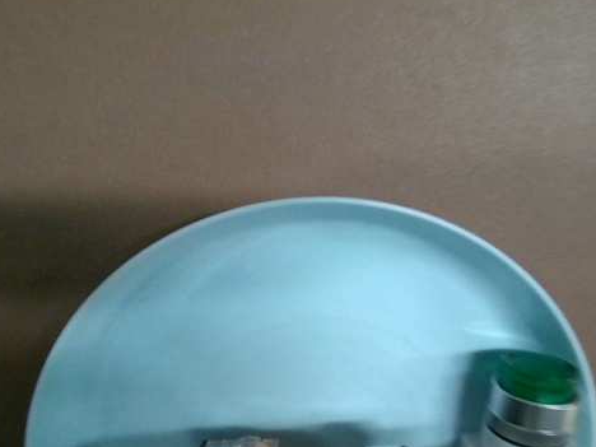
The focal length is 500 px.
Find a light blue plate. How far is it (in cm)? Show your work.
Location: (339, 326)
Edge pixels: (34, 393), (569, 327)
Size in the image = √((569 - 34)² + (393 - 327)²) = 539 px
True size ≈ 16.3 cm
Distance from the camera = focal length · true size / size in the image = 500 · 16.3 / 539 = 15.1 cm
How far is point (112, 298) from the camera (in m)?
0.15
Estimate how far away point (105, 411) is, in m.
0.16
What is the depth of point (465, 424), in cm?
17.8
